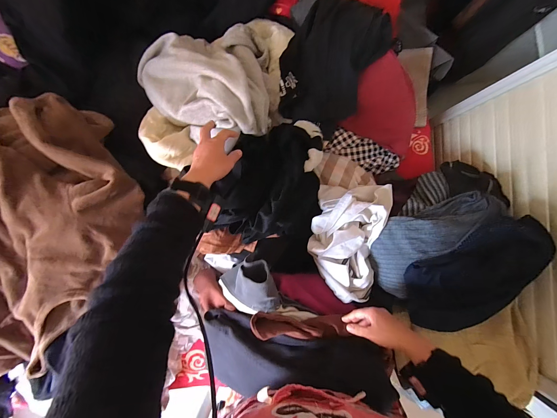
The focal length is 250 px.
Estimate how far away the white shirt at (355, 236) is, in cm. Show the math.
Opposite edges: (375, 185), (346, 303)
Actual size ≈ 32.7 cm
Apparent size = sqrt((375 - 346)^2 + (303 - 185)^2) = 122 px
Distance = focal length * actual size / apparent size = 250 * 32.7 / 122 = 67.0 cm
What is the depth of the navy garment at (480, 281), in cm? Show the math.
Opposite edges: (408, 313), (552, 237)
Actual size ≈ 37.5 cm
Apparent size = sqrt((552 - 408)^2 + (313 - 237)^2) = 163 px
Distance = focal length * actual size / apparent size = 250 * 37.5 / 163 = 57.5 cm
